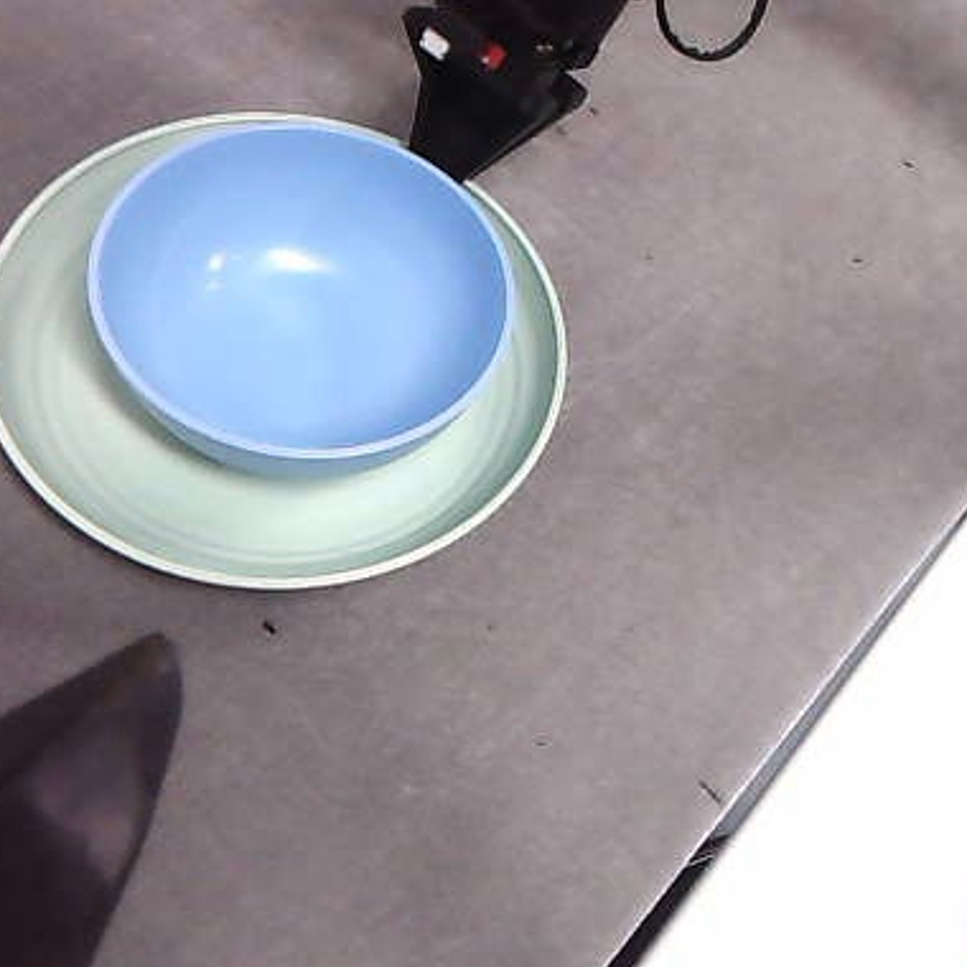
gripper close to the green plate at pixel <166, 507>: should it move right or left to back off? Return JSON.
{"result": "right"}
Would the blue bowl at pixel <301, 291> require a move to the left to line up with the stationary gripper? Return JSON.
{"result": false}
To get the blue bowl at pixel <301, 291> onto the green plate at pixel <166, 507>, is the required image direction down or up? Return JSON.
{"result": "down"}
